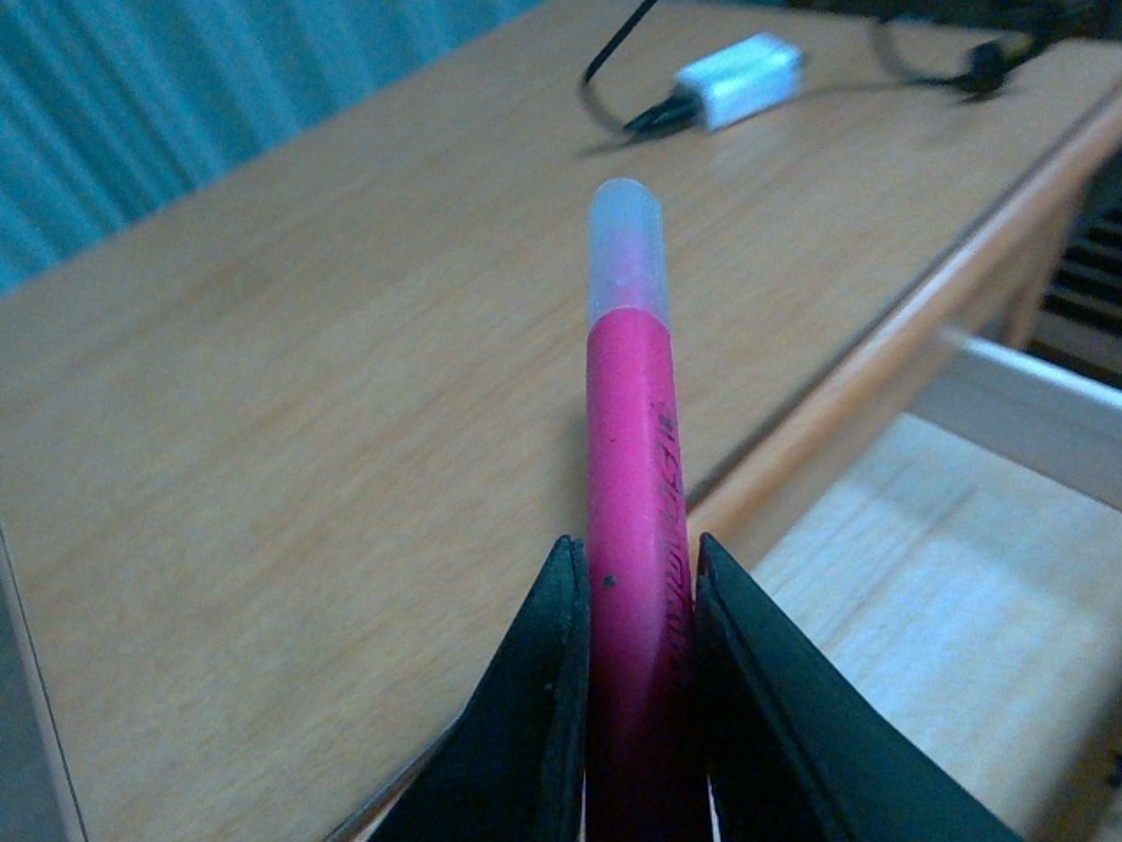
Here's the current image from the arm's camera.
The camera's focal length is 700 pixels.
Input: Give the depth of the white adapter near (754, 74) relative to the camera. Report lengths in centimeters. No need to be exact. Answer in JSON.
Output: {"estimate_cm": 30}
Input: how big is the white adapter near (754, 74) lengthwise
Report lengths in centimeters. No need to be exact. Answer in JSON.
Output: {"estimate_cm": 5}
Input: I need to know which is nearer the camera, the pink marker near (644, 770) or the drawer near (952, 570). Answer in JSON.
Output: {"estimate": "pink marker"}
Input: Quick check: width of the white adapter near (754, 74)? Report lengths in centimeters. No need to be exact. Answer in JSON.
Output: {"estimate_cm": 3}
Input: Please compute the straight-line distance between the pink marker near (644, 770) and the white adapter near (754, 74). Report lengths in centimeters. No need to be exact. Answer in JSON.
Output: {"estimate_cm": 31}
